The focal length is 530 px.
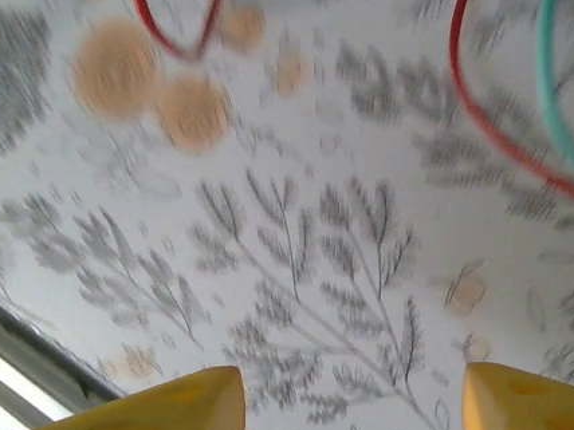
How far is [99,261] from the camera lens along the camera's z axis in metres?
0.222

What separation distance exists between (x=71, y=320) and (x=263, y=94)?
4.85 inches

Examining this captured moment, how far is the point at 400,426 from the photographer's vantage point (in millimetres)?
178

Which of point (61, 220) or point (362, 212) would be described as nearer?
point (362, 212)

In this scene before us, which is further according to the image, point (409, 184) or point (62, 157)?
point (62, 157)

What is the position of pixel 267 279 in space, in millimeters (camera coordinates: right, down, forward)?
(-7, 23, 195)

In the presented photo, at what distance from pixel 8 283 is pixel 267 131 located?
13.5 centimetres

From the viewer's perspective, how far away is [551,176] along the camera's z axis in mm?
157

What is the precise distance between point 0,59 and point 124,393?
0.153 metres

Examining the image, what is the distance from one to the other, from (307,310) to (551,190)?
9.2 centimetres

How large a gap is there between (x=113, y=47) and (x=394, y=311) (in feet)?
0.502

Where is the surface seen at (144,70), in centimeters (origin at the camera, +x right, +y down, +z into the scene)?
(-5.6, -5.8, 21.3)

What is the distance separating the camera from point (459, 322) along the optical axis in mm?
170

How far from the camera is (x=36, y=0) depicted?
233 mm

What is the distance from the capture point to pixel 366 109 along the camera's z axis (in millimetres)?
179

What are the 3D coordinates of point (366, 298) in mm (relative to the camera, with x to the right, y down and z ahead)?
(28, 29, 181)

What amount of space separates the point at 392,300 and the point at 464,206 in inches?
1.59

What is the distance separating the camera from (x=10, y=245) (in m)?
0.240

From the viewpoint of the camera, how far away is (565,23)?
154mm

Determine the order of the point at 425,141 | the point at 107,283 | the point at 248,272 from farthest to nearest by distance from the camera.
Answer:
the point at 107,283 → the point at 248,272 → the point at 425,141

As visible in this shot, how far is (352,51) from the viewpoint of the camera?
0.181m

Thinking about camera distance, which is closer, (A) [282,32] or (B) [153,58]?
(A) [282,32]

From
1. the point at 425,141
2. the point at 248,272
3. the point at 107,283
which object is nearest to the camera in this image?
the point at 425,141
